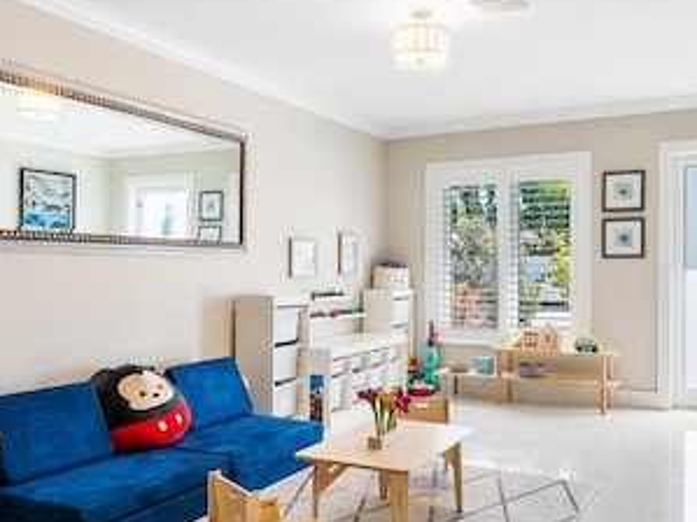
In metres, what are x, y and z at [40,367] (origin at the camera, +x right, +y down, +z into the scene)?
(-1.59, 0.55, 3.68)

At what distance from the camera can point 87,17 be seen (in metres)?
3.87

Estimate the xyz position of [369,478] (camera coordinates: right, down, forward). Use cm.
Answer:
(13, 126, 406)

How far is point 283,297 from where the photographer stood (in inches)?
196

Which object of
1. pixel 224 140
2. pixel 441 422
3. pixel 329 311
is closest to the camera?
pixel 441 422

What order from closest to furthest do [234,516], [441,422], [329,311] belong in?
[234,516] < [441,422] < [329,311]

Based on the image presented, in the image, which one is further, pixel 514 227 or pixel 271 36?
pixel 514 227

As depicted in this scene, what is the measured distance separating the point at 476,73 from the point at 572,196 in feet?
5.92

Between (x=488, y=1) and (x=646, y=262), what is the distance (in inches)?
128

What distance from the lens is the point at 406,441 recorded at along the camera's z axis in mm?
3444

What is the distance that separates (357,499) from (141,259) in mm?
1909

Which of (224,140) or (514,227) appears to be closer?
(224,140)

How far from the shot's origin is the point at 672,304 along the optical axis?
5847mm

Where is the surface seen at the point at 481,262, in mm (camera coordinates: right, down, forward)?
(1293, 11, 6695)

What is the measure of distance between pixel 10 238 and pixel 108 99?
1.00m

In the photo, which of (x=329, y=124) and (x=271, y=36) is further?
(x=329, y=124)

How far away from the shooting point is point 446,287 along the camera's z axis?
687 centimetres

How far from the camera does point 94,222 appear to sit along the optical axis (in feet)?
12.9

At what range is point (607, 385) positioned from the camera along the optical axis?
578 cm

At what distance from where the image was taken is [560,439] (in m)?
4.94

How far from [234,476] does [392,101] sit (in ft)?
11.6

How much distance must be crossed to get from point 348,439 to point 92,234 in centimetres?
181

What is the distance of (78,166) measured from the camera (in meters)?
3.87
